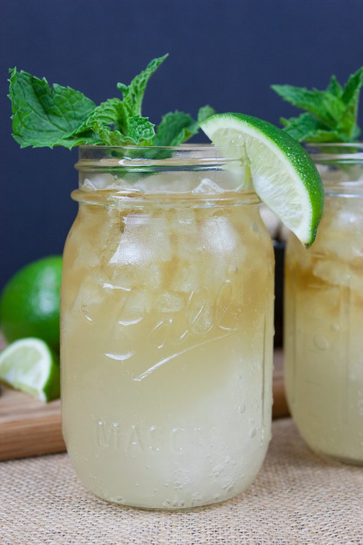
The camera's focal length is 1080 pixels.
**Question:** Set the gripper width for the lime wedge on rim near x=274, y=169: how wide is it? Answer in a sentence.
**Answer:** That'd be about 22 millimetres.

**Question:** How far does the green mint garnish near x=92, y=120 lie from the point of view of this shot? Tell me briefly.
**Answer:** 383 millimetres, roughly.

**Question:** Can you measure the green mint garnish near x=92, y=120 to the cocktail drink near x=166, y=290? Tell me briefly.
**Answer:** Somewhere around 66 millimetres.

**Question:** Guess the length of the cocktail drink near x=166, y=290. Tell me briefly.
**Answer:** Around 159 millimetres long.

